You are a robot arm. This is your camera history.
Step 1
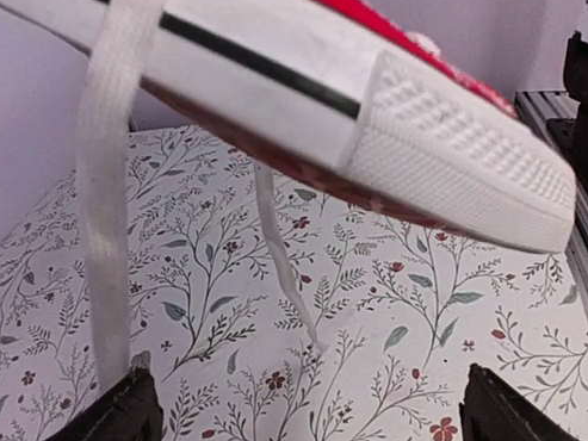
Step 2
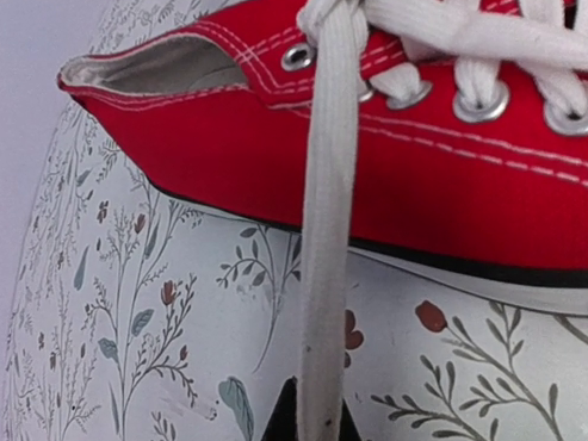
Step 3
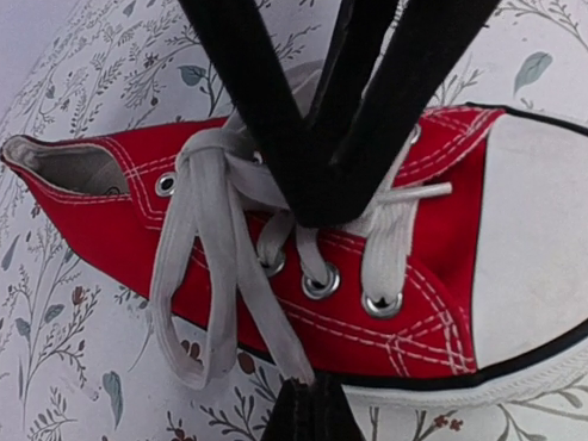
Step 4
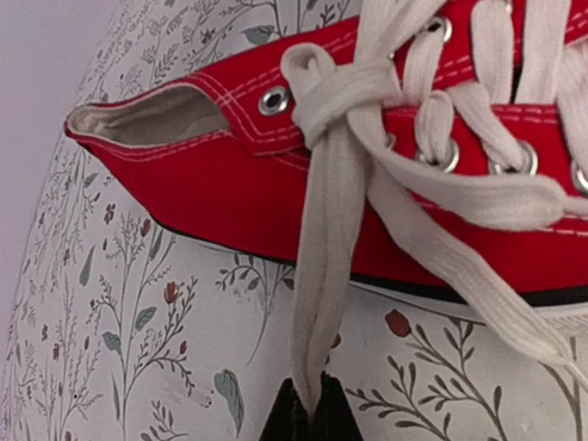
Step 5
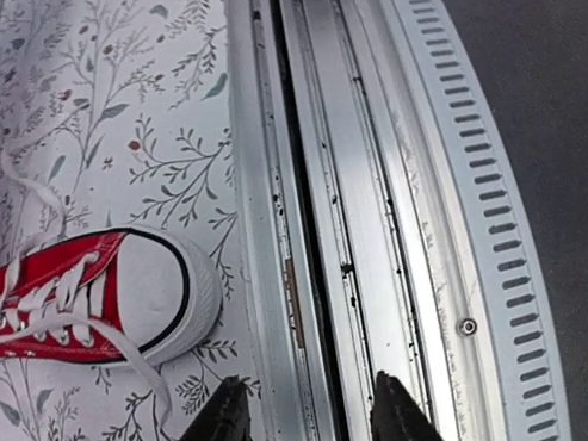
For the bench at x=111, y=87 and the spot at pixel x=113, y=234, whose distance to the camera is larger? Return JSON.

{"estimate": "bench at x=111, y=87"}

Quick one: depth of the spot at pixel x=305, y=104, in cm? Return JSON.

{"estimate_cm": 27.1}

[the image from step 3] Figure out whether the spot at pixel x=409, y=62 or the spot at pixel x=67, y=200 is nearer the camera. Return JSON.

{"estimate": "spot at pixel x=409, y=62"}

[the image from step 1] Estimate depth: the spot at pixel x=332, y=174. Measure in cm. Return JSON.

{"estimate_cm": 6.9}

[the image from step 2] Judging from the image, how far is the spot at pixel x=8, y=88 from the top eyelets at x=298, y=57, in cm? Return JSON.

{"estimate_cm": 46.3}

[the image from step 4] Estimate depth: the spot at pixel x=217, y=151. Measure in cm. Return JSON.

{"estimate_cm": 11.4}

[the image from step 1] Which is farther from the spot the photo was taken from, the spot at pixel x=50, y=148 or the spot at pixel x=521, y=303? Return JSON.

{"estimate": "spot at pixel x=50, y=148"}

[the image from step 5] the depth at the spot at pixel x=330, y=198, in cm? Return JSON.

{"estimate_cm": 24.9}

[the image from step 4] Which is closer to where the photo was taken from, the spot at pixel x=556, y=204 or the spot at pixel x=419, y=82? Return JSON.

{"estimate": "spot at pixel x=556, y=204"}

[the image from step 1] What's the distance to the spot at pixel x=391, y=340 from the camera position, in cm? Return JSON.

{"estimate_cm": 28.9}

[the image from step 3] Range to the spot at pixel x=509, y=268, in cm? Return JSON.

{"estimate_cm": 7.9}

